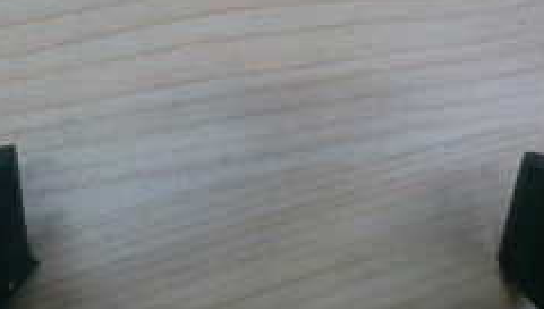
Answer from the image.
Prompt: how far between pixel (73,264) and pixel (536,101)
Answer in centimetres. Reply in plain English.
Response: In the real scene, pixel (73,264) and pixel (536,101) are separated by 13.2 centimetres, point to point.

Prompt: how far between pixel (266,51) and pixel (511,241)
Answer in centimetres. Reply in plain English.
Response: In the real scene, pixel (266,51) and pixel (511,241) are separated by 7.4 centimetres, point to point.

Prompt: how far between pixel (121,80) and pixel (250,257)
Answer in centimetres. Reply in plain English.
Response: In the real scene, pixel (121,80) and pixel (250,257) are separated by 5.7 centimetres, point to point.

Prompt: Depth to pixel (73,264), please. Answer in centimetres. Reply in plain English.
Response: In this image, the depth of pixel (73,264) is roughly 11.2 centimetres.

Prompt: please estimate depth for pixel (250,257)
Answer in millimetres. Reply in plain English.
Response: Relative to the camera, pixel (250,257) sits at a depth of 121 millimetres.

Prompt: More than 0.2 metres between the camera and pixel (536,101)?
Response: No.

